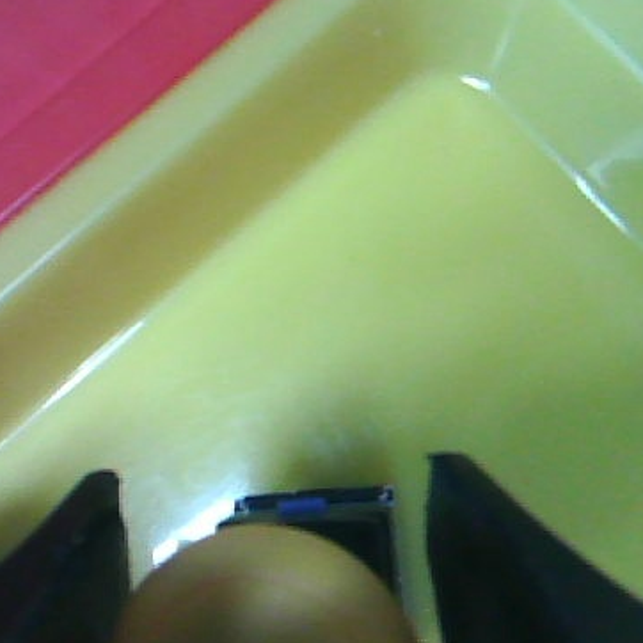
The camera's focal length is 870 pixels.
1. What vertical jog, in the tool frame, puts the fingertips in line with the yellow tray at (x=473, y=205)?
0.024 m up
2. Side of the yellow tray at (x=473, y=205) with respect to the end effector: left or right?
right
